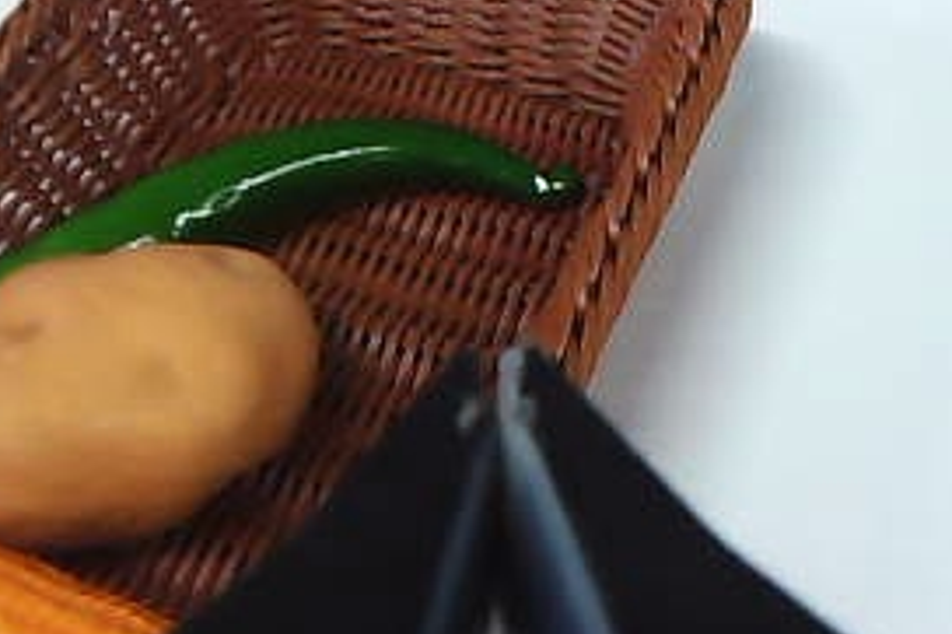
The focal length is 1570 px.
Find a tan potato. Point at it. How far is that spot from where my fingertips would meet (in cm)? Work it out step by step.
Where the fingertips would meet: at (513, 465), depth: about 12.3 cm
Tan potato: at (78, 415), depth: about 34.7 cm
Ahead = object depth - fingertip depth = 34.7 - 12.3 = 22.4 cm
Right of the fingertips: about -9.4 cm
Down from the fingertips: about 4.3 cm
Distance = sqrt(ahead^2 + right^2 + down^2) = sqrt(22.4^2 + (-9.4)^2 + 4.3^2) = 24.7 cm
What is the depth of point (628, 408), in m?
0.42
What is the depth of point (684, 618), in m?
0.09
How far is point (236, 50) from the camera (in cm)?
50.8
